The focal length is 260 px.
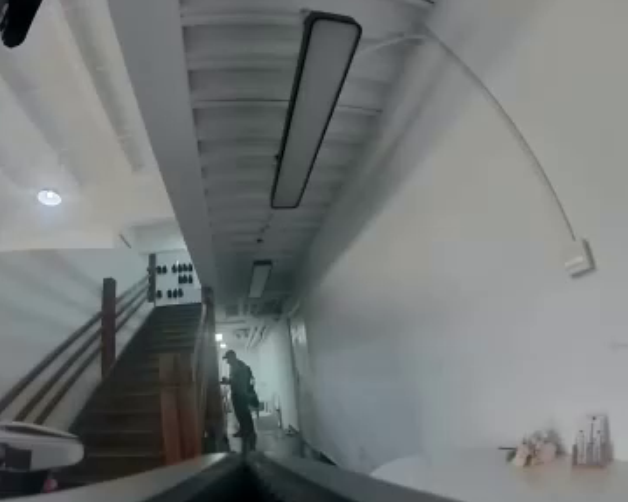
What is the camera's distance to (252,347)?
4.244m

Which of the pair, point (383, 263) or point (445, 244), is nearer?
point (445, 244)

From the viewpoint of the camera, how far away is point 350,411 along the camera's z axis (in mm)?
2098

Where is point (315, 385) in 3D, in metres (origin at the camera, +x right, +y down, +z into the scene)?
(0.085, 1.670, 3.042)

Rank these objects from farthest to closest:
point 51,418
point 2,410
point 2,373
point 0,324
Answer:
point 51,418
point 0,324
point 2,373
point 2,410

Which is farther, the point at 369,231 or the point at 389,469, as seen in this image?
the point at 369,231

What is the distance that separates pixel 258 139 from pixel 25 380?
2601 mm

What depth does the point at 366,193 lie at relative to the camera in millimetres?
1988

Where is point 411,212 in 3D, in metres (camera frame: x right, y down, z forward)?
(0.538, -0.221, 1.510)

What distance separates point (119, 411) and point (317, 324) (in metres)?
2.381

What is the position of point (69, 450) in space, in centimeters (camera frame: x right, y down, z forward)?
(-21.5, 17.1, 12.0)

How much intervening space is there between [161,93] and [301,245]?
2364mm

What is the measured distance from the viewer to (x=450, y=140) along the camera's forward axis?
1217 millimetres

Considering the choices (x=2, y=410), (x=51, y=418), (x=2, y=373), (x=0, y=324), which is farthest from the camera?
(x=51, y=418)

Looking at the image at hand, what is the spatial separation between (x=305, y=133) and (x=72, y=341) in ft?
9.283

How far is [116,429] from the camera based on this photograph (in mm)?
1508

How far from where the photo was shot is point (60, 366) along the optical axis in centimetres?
155.6

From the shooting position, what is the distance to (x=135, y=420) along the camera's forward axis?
65.00 inches

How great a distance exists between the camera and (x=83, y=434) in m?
1.340

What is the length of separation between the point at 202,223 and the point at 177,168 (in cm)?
63.4

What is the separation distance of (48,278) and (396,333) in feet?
10.161

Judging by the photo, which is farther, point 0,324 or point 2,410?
point 0,324

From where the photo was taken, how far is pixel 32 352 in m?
1.264
